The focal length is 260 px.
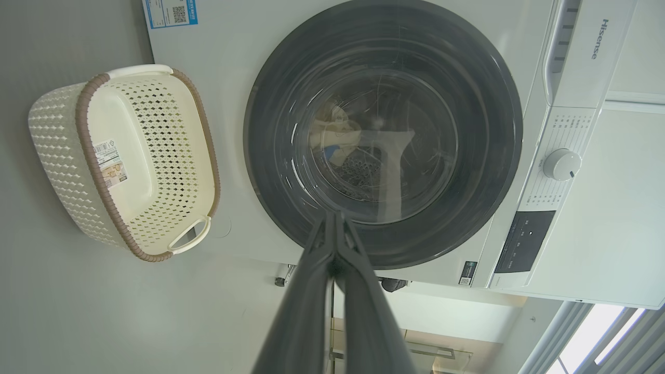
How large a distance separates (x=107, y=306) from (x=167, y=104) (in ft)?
1.263

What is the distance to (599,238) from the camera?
46.9 cm

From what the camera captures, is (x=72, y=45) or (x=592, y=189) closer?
(x=72, y=45)

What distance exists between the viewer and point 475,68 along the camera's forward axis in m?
0.362

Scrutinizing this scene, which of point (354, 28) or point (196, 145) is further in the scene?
point (196, 145)

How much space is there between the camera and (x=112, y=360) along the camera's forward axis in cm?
45.3

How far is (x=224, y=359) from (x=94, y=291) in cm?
62.0

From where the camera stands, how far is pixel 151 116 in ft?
1.523

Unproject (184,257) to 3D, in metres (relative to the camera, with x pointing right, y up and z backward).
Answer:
(-0.378, -0.190, -0.635)

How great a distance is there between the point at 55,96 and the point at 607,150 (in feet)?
2.678

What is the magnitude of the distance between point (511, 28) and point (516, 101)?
106mm

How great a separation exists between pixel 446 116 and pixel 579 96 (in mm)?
199

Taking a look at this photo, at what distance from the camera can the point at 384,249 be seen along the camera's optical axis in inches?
19.94

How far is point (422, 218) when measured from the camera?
482 millimetres

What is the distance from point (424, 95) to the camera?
42.2 cm

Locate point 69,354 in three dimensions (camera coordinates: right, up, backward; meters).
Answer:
(-0.424, -0.274, -0.376)

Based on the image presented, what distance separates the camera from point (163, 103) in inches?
17.74

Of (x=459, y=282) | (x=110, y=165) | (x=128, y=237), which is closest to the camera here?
(x=128, y=237)

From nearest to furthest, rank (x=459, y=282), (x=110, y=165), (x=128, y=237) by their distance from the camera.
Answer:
(x=128, y=237) < (x=110, y=165) < (x=459, y=282)

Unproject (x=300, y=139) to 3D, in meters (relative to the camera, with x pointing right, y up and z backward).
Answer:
(-0.064, 0.085, -0.493)

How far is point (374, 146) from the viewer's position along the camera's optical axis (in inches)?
20.52

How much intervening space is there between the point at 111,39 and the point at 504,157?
690 mm

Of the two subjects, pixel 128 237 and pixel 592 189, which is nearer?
pixel 128 237
